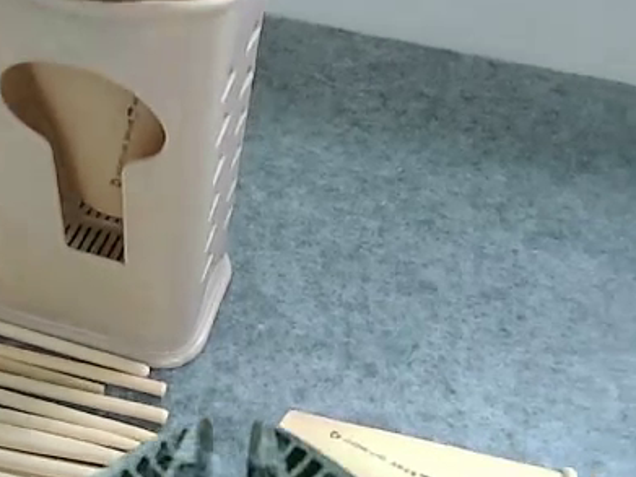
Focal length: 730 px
| larger camera distance the spot at pixel (210, 111) or the spot at pixel (618, 148) | spot at pixel (618, 148) |
| range the basket at (181, 168) to the spot at pixel (607, 98) (centimetres) | 35.1 |
| range delta the spot at pixel (607, 98) minus the basket at (181, 168) (centimetres) | 26.8 |
| shallower of the spot at pixel (627, 173) and the spot at pixel (409, 466) | spot at pixel (409, 466) |
| the spot at pixel (392, 85) z-depth (centimetres) | 45.0 |
| distance between the spot at pixel (41, 342) and the spot at pixel (210, 111) (centimetres) | 13.2 |
| the spot at pixel (41, 342) z distance from camera (centimetres) | 27.7 |
